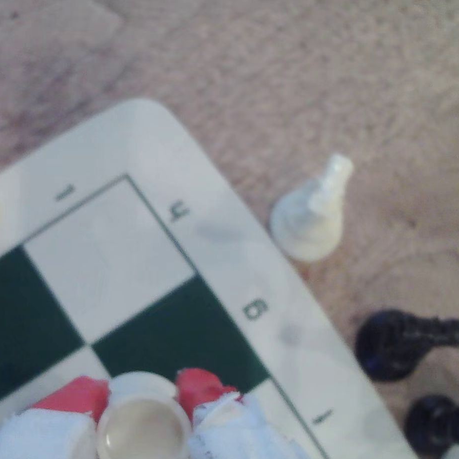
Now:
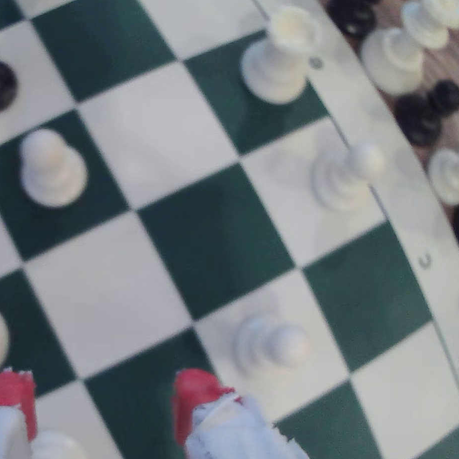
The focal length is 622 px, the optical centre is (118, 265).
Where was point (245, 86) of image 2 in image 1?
out of view
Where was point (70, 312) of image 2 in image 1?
out of view
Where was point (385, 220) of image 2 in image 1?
out of view
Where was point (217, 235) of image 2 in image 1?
out of view
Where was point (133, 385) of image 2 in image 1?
out of view
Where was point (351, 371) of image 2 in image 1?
out of view
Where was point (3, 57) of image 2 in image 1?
out of view
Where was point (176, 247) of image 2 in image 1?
out of view
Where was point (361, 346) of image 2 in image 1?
out of view
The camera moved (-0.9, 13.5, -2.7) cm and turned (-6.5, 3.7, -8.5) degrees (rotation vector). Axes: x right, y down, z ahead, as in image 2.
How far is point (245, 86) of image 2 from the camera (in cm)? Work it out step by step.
In image 1: out of view, so can't triangulate
Depth ≈ 19.0 cm
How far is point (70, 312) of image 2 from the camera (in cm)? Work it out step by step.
In image 1: out of view, so can't triangulate
Depth ≈ 17.9 cm
